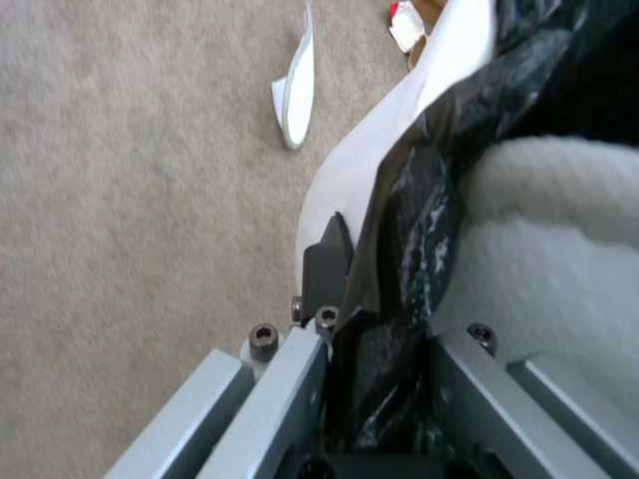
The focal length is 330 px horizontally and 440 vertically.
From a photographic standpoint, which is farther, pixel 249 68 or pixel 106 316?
pixel 249 68

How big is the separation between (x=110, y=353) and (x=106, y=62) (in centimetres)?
29.6

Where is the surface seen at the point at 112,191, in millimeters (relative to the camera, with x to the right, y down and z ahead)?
(-241, -41, 378)

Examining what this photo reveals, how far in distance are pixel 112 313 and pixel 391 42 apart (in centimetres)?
80.7

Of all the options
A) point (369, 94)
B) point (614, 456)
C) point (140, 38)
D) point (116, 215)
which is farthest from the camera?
point (369, 94)

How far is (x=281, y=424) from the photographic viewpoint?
6.5 centimetres

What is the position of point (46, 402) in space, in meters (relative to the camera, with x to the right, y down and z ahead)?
(-0.242, 0.110, 0.287)

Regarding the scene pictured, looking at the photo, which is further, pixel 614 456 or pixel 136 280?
pixel 136 280

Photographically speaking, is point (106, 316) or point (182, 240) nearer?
point (106, 316)

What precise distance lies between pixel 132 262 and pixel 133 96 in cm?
18.3

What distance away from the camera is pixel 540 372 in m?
0.075

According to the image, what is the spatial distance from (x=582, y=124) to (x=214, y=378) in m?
0.101

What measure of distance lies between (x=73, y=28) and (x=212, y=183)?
23.4 centimetres

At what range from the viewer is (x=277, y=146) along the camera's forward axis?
1.738ft

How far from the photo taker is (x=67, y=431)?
28.6 centimetres

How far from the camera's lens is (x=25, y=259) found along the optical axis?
31.5cm

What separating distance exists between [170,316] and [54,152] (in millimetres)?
190

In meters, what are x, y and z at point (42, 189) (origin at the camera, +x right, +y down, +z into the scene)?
(-0.295, -0.039, 0.344)

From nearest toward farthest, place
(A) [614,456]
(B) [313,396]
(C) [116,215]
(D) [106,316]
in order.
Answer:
(A) [614,456], (B) [313,396], (D) [106,316], (C) [116,215]

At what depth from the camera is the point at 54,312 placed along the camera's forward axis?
0.312 meters

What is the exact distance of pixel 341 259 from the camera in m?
0.126

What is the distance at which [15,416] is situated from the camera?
275 millimetres

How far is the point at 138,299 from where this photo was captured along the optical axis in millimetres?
352
